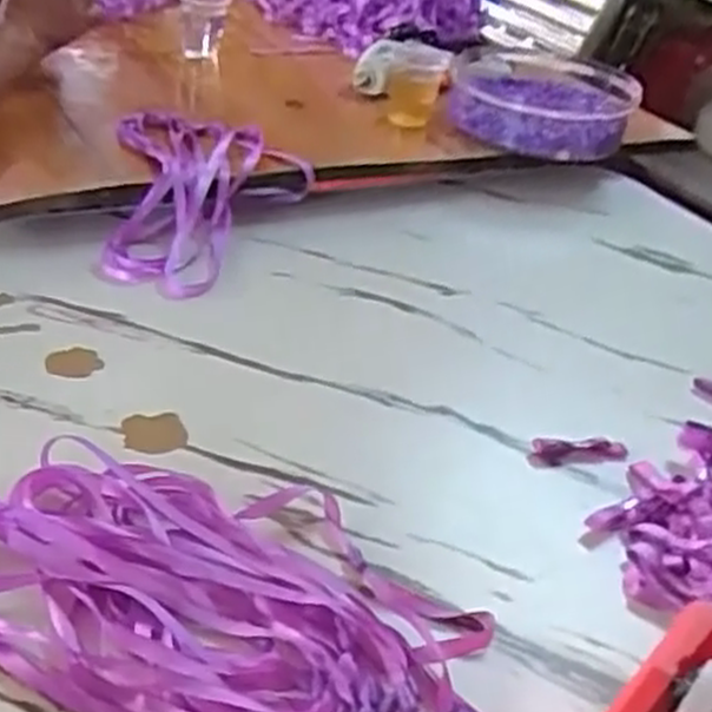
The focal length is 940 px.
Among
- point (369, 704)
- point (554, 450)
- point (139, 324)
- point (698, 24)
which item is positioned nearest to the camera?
point (369, 704)

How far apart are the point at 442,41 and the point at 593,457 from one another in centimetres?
83.2

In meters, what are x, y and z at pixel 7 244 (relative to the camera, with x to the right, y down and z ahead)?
(-0.303, -0.098, 0.802)

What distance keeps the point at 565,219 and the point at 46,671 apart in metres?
0.76

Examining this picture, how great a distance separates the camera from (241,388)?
67.8 centimetres

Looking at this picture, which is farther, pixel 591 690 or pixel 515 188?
pixel 515 188

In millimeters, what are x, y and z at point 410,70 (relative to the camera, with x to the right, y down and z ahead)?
(58, -328, 1156)

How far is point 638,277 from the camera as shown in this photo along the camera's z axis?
987 millimetres

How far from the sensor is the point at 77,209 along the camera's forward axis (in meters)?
0.88

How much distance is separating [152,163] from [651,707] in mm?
676

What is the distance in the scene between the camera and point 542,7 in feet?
8.54

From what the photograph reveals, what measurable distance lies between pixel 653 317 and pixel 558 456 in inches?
14.50

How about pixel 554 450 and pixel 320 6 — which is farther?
pixel 320 6

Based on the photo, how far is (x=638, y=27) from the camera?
2.43m

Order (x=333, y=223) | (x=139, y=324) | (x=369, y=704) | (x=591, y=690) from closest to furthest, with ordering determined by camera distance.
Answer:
(x=369, y=704), (x=591, y=690), (x=139, y=324), (x=333, y=223)

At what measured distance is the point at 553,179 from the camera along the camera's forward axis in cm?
111.9

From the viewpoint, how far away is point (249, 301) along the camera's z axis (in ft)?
2.67

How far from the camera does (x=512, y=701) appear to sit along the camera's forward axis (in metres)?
0.48

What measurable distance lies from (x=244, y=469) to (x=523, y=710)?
226 millimetres

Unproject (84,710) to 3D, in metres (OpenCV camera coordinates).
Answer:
(-0.127, 0.167, 0.416)

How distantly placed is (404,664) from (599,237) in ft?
2.06

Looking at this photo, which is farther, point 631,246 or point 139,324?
point 631,246

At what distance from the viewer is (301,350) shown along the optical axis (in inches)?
30.21
